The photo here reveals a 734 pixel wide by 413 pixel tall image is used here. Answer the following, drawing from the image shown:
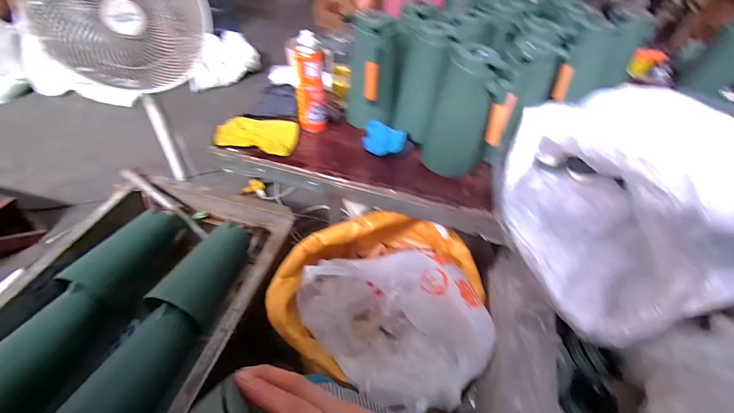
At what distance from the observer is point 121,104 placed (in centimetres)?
225.4

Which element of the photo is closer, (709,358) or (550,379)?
(709,358)

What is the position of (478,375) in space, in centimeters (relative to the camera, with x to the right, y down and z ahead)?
(19.7, 29.7, 58.9)

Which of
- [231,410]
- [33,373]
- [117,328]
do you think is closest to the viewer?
[231,410]

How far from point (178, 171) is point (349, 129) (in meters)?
0.706

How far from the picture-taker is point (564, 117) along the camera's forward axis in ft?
2.170

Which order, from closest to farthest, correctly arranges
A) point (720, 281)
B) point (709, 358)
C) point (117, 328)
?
point (709, 358), point (720, 281), point (117, 328)

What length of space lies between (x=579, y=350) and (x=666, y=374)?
23.2 cm

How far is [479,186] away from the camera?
2.544 ft

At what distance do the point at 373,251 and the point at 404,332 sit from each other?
315 millimetres

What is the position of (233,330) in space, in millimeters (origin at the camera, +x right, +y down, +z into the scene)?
(-264, 246, 662)

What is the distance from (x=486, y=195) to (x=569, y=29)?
434mm

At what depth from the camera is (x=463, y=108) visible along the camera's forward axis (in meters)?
0.688

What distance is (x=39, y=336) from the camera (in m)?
0.664

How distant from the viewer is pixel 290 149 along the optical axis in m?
0.801

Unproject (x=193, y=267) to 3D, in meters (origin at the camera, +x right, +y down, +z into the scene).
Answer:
(-0.377, 0.132, 0.726)

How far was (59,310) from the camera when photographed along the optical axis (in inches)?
26.96

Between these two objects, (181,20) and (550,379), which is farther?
(181,20)

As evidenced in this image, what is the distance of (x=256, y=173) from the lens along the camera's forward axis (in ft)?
2.650

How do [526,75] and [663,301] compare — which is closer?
[663,301]

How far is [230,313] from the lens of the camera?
0.679m

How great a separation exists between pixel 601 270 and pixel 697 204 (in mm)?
199

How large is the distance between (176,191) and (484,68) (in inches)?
34.13
